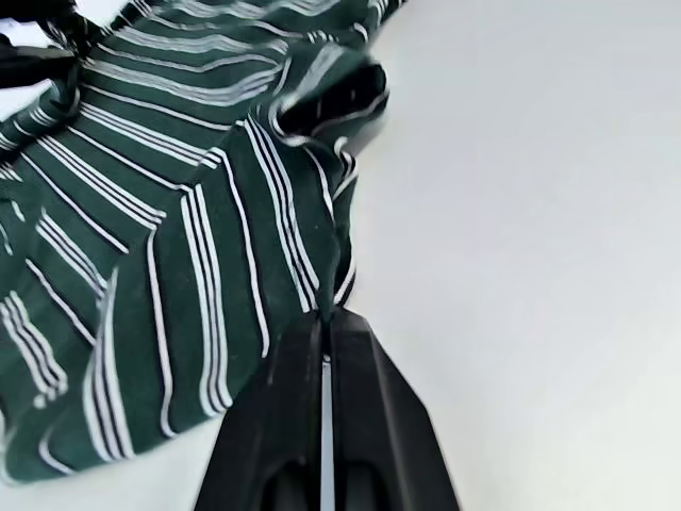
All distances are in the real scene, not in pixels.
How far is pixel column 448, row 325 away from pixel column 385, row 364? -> about 4.7 centimetres
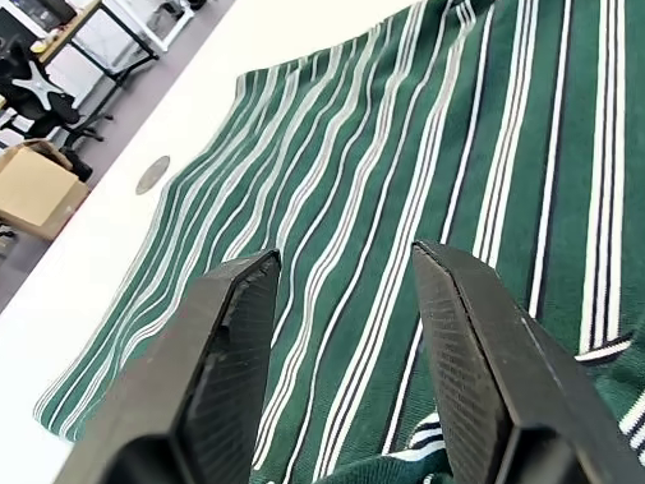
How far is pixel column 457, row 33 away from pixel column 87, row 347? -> about 35.9 centimetres
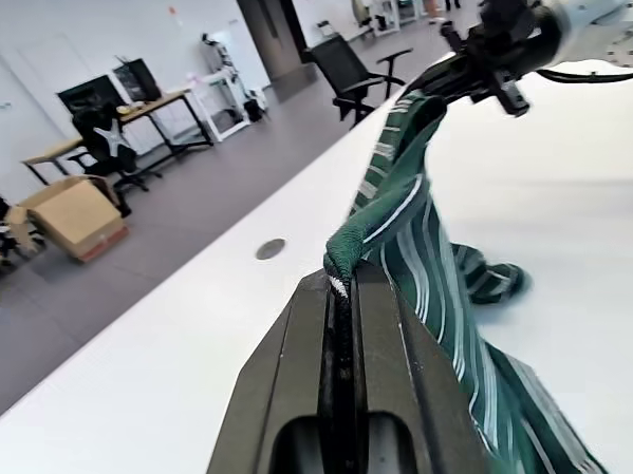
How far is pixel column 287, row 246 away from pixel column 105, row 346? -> about 29.1 centimetres
